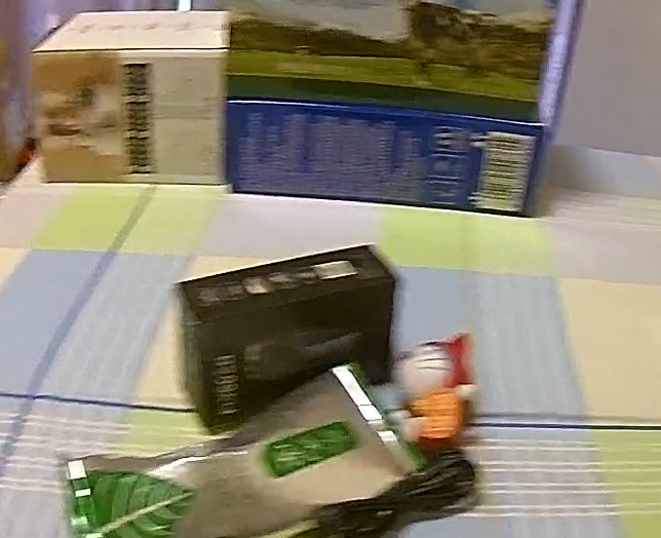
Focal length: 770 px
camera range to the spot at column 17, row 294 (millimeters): 565
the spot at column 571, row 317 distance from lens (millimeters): 564
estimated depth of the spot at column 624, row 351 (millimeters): 530
